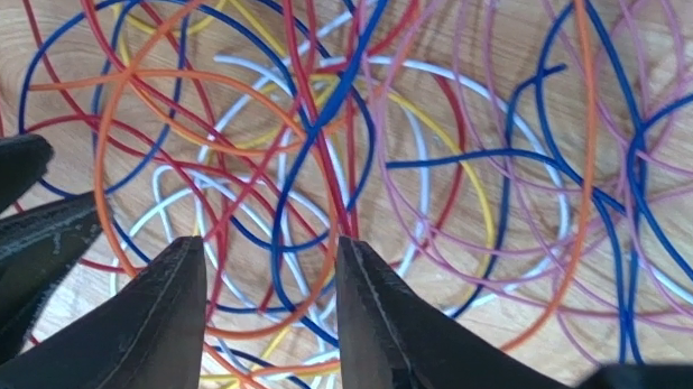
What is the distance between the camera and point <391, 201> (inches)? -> Its depth is about 8.5 inches.
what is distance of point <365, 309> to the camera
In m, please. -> Roughly 0.102 meters from the viewpoint.
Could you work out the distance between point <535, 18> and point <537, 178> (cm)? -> Just about 4.3 centimeters.
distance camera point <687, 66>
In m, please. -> Around 0.180 meters.
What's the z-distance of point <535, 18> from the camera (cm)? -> About 18.4 centimeters from the camera.
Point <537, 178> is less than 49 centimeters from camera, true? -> Yes.
